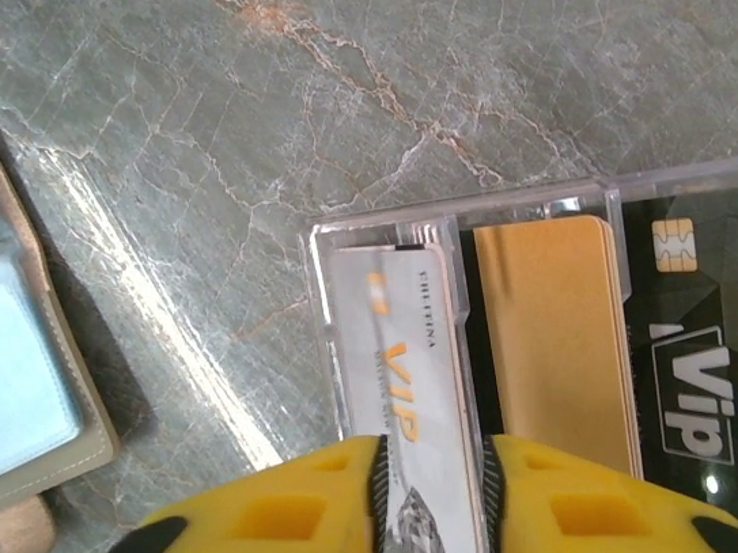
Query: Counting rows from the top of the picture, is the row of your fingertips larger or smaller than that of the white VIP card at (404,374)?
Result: Larger.
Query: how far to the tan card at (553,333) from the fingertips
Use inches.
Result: About 1.5in.
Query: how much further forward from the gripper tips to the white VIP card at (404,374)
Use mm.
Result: Roughly 41mm.
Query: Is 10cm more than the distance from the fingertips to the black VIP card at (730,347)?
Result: Yes
